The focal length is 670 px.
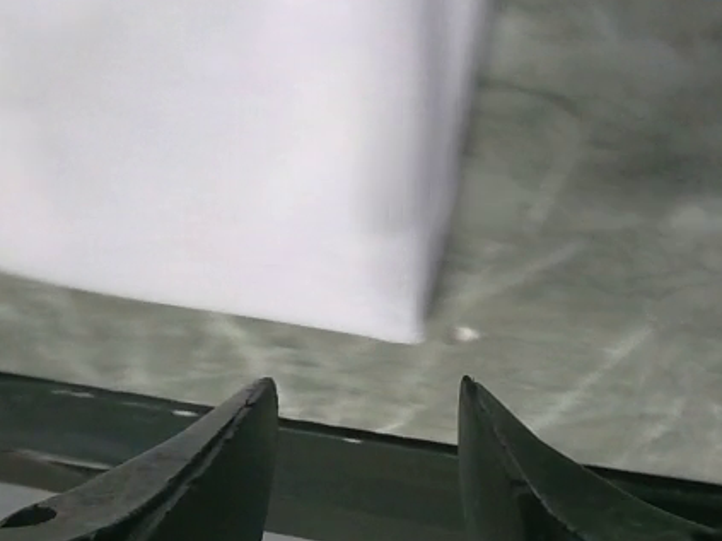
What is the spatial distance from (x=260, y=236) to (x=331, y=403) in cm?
10.3

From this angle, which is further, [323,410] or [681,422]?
[323,410]

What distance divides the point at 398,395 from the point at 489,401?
134 mm

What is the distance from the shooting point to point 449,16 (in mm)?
146

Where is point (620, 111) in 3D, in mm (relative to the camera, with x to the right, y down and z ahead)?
(59, -36, 152)

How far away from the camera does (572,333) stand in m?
0.21

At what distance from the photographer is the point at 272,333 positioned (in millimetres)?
247

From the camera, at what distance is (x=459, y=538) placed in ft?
1.07

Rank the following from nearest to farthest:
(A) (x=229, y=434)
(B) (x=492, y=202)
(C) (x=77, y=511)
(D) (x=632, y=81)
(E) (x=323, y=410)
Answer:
(C) (x=77, y=511) → (A) (x=229, y=434) → (D) (x=632, y=81) → (B) (x=492, y=202) → (E) (x=323, y=410)

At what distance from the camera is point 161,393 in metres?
0.30

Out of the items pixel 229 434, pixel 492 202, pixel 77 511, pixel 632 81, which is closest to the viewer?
pixel 77 511

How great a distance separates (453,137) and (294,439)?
180 millimetres

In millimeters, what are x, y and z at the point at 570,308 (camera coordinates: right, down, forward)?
(64, 11, 200)

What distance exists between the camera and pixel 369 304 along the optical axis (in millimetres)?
201

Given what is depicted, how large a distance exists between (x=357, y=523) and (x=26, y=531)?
0.29 meters

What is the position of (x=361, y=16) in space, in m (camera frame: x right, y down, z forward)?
(0.000, -0.053, 0.144)

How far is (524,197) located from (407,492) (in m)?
0.18

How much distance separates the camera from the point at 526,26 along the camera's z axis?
14.4cm

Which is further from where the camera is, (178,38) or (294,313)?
(294,313)

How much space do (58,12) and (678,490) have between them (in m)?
0.27

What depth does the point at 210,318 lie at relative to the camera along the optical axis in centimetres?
24.9

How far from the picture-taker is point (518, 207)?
17.9cm
